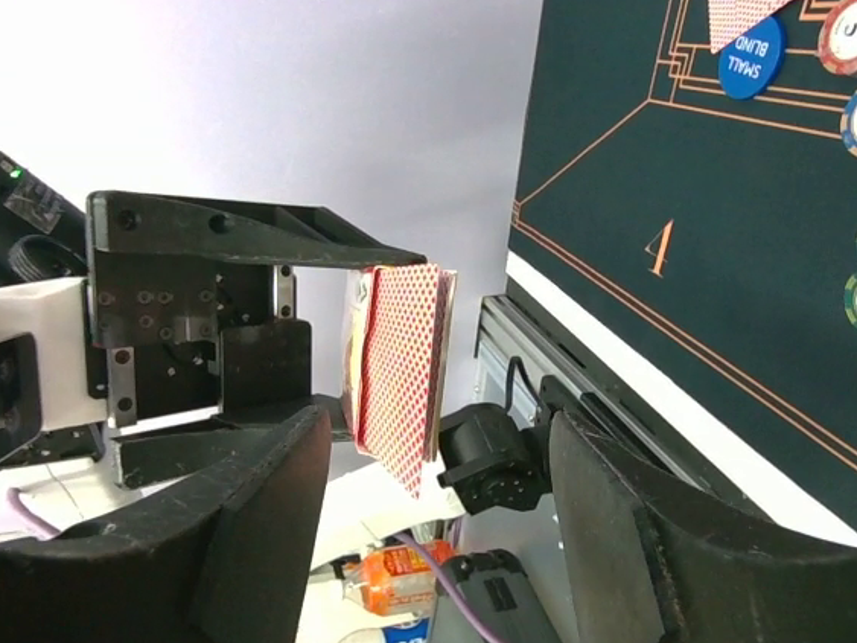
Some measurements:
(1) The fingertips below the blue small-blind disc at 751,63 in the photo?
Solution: yes
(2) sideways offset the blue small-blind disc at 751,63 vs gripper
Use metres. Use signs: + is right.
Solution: 0.187
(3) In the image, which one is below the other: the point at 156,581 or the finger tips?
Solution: the point at 156,581
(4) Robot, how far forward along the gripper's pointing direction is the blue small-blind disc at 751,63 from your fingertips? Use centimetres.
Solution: 28.5
